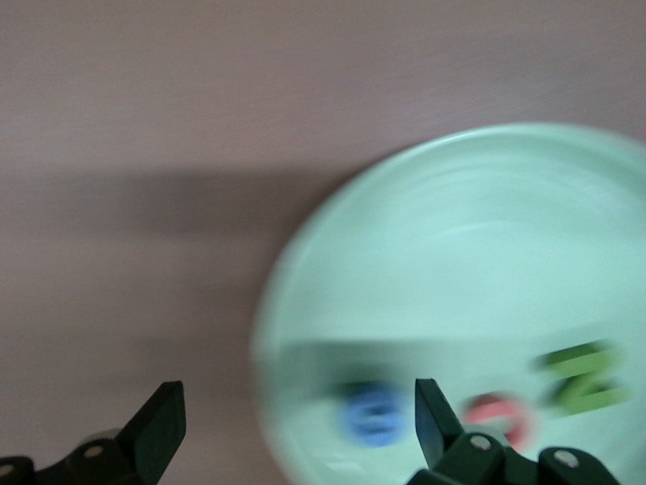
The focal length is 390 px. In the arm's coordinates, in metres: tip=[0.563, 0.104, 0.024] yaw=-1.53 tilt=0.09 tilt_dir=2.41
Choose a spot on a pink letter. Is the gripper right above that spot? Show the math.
Pink letter: at (497, 414)
Where the gripper would land: (304, 364)
Offset right in the image ≈ 0.090 m
Offset up in the image ≈ -0.024 m
Image right, in the arm's axes = (cos(yaw), sin(yaw)) = (cos(-1.53), sin(-1.53)) = (0.041, -0.999)
Image up, in the arm's axes = (-sin(yaw), cos(yaw)) = (0.999, 0.041)
Move = offset right · image right + offset up · image up = 0.090 · (0.041, -0.999) + (-0.024) · (0.999, 0.041) = (-0.020, -0.091) m
Goal = tip + move = (0.563, 0.104) + (-0.020, -0.091) = (0.543, 0.013) m
Length of the move = √((-0.020)² + (-0.091)²) = 0.093 m
Lined up (within 0.02 m)? 0.093 ≥ 0.02, so no
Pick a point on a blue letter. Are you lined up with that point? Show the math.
Blue letter: at (375, 412)
Where the gripper would land: (304, 364)
Offset right in the image ≈ 0.034 m
Offset up in the image ≈ -0.023 m
Image right, in the arm's axes = (cos(yaw), sin(yaw)) = (cos(-1.53), sin(-1.53)) = (0.041, -0.999)
Image up, in the arm's axes = (-sin(yaw), cos(yaw)) = (0.999, 0.041)
Move = offset right · image right + offset up · image up = 0.034 · (0.041, -0.999) + (-0.023) · (0.999, 0.041) = (-0.022, -0.035) m
Goal = tip + move = (0.563, 0.104) + (-0.022, -0.035) = (0.541, 0.069) m
Length of the move = √((-0.022)² + (-0.035)²) = 0.041 m
Lined up (within 0.02 m)? 0.041 ≥ 0.02, so no
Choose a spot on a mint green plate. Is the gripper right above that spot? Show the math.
Mint green plate: at (474, 244)
Where the gripper would land: (304, 364)
Offset right in the image ≈ 0.075 m
Offset up in the image ≈ 0.057 m
Image right, in the arm's axes = (cos(yaw), sin(yaw)) = (cos(-1.53), sin(-1.53)) = (0.041, -0.999)
Image up, in the arm's axes = (-sin(yaw), cos(yaw)) = (0.999, 0.041)
Move = offset right · image right + offset up · image up = 0.075 · (0.041, -0.999) + 0.057 · (0.999, 0.041) = (0.060, -0.073) m
Goal = tip + move = (0.563, 0.104) + (0.060, -0.073) = (0.623, 0.031) m
Length of the move = √(0.060² + (-0.073)²) = 0.094 m
Lined up (within 0.02 m)? 0.094 ≥ 0.02, so no
